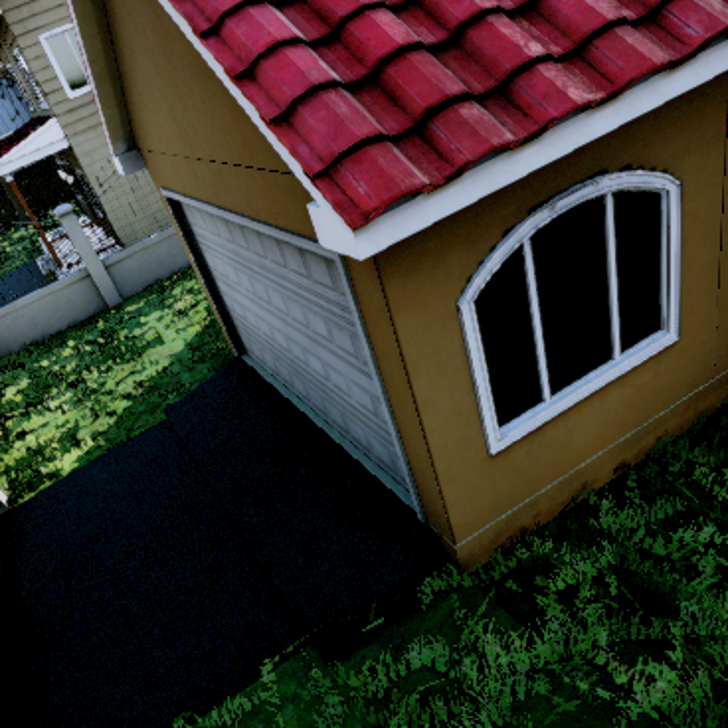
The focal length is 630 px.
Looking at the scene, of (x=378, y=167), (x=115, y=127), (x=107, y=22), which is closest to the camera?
(x=378, y=167)

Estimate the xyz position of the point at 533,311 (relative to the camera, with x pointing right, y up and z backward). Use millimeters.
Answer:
(1211, 338, -4796)

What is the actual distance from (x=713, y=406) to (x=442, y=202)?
4248mm

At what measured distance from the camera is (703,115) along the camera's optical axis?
4.99 meters

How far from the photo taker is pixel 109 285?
15141 millimetres

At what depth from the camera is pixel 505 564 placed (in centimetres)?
529

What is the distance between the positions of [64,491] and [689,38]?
28.0 feet

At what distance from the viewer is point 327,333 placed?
583 centimetres

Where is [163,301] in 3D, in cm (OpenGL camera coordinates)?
(-456, 131, -1444)

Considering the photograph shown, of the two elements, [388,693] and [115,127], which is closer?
[388,693]

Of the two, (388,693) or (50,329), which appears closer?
(388,693)

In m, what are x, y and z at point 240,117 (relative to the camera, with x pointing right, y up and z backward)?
(-0.91, 1.72, -4.85)

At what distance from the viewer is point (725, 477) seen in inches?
213

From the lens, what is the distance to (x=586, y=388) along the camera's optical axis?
531cm

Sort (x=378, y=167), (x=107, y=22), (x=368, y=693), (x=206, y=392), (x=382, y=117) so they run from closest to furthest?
(x=378, y=167) < (x=382, y=117) < (x=368, y=693) < (x=107, y=22) < (x=206, y=392)

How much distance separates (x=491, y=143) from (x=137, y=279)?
44.5 feet

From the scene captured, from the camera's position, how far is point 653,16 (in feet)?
13.6

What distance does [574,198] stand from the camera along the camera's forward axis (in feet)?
15.1

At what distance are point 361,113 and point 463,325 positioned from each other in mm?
1547

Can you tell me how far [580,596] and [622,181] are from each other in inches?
120

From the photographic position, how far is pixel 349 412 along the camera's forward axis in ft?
21.1

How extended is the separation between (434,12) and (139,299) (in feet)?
41.0

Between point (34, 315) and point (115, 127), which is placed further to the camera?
point (34, 315)
